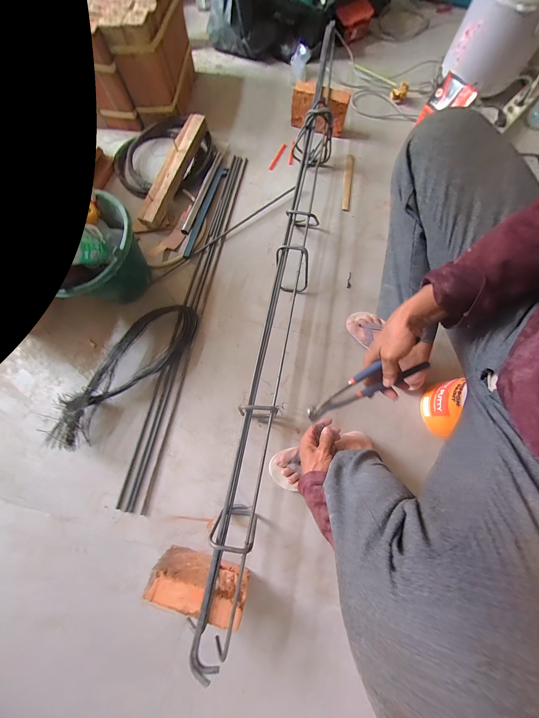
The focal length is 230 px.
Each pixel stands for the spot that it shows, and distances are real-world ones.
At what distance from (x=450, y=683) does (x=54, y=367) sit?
2.931ft

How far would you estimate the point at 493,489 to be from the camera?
0.652ft

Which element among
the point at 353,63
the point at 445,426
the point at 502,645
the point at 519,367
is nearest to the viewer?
the point at 502,645

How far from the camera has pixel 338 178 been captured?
77.6 centimetres

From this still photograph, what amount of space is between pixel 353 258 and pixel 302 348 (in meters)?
0.327

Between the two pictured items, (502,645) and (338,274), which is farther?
(338,274)

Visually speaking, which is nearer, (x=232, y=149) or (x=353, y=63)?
(x=232, y=149)

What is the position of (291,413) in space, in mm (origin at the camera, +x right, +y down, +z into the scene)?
(58, 145, 600)

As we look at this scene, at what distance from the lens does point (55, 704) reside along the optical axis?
1.691ft

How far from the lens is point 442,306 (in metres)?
0.318

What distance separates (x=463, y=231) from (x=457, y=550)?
0.401m

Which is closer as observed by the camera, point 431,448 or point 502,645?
point 502,645

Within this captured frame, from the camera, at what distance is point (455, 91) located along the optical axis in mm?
688

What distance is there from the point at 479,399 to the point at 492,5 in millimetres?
1224

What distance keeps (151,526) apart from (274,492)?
31.1 centimetres

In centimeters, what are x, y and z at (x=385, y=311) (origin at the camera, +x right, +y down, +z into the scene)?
(27.3, -11.3, 53.3)

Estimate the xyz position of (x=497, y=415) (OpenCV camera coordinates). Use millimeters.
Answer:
(286, 71, 284)

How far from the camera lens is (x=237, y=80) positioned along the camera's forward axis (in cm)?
85.0

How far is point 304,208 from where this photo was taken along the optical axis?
767 millimetres

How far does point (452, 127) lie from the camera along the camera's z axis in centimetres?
31.9

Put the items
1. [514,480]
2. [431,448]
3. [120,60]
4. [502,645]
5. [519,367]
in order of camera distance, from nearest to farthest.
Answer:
[502,645], [514,480], [519,367], [431,448], [120,60]

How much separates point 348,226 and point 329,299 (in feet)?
0.864

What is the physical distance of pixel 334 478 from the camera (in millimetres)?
362
